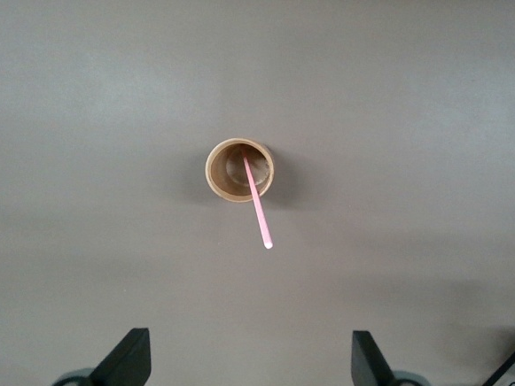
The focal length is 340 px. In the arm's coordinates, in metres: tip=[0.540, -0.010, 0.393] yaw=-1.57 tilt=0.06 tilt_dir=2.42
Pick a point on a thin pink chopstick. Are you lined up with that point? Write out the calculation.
Thin pink chopstick: pixel (266, 235)
Where the gripper would land: (271, 243)
Error right in the picture ~ -0.006 m
Error up in the picture ~ 0.007 m
Picture right, in the arm's axes = (cos(yaw), sin(yaw)) = (cos(-1.57), sin(-1.57)) = (0.001, -1.000)
Picture up, in the arm's axes = (-sin(yaw), cos(yaw)) = (1.000, 0.001)
Move = error right * picture right + error up * picture up = -0.006 * (0.001, -1.000) + 0.007 * (1.000, 0.001) = (0.007, 0.006) m
Target = tip + move = (0.540, -0.010) + (0.007, 0.006) = (0.547, -0.004) m
Length of the move = sqrt(0.007**2 + 0.006**2) = 0.009 m
Lined up (within 0.02 m)? 0.009 < 0.02, so yes
